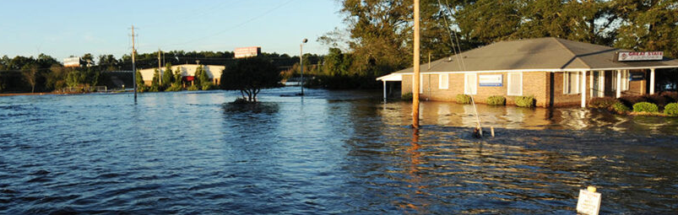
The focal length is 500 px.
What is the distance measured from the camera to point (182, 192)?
1016 cm

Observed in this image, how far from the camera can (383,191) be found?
10172 millimetres

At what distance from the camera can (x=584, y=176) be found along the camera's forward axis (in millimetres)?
11654

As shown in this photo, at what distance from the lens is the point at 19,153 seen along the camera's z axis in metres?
15.9

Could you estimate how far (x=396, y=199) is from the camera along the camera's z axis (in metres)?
9.54

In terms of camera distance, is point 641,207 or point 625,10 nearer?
point 641,207

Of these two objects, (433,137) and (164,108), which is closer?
(433,137)

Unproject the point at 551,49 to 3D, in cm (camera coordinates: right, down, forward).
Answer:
(1537, -422, 3772)

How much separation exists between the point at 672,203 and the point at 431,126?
14.0 metres

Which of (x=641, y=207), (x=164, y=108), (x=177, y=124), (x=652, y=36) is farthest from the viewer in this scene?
(x=652, y=36)

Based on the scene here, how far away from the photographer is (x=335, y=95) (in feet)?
198

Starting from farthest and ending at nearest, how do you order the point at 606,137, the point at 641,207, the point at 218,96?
the point at 218,96 > the point at 606,137 > the point at 641,207

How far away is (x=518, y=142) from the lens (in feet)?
57.1

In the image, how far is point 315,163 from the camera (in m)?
13.5

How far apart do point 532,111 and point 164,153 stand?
73.5 ft

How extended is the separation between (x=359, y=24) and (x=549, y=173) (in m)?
63.7

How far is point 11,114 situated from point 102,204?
3245 centimetres

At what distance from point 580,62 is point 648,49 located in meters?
20.2

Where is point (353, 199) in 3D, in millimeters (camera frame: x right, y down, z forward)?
(265, 1738, 9544)

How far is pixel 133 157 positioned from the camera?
48.7 feet

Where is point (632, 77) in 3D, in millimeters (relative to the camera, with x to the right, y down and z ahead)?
(21983, -2271, 39410)

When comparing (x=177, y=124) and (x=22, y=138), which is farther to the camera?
(x=177, y=124)

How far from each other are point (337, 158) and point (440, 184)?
4.04 m
